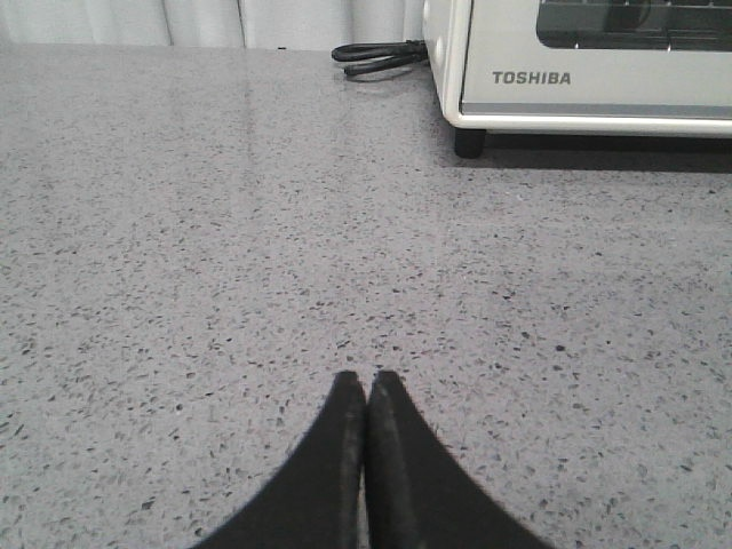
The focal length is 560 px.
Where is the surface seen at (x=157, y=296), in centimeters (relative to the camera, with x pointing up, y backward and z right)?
(-1.9, -23.5, -8.7)

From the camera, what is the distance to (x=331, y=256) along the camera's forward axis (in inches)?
10.10

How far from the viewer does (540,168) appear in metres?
0.326

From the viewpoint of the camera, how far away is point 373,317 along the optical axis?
0.723 ft

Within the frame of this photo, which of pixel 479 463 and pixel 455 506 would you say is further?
pixel 479 463

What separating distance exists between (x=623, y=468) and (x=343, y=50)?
0.452 m

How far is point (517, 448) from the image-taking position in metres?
0.168

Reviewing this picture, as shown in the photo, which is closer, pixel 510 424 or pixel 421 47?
pixel 510 424

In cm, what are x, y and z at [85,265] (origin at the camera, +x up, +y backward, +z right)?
(-0.6, -25.6, -12.7)

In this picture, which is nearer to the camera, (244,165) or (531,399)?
(531,399)

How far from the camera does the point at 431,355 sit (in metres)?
0.202

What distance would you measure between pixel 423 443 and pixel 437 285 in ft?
0.507

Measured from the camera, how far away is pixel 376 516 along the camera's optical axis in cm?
8.5

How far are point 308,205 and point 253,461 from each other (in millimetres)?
157

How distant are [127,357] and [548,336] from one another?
0.504 feet

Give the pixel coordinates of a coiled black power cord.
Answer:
(378, 57)

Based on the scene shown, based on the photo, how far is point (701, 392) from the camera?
7.22 inches

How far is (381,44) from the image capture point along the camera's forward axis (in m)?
0.525
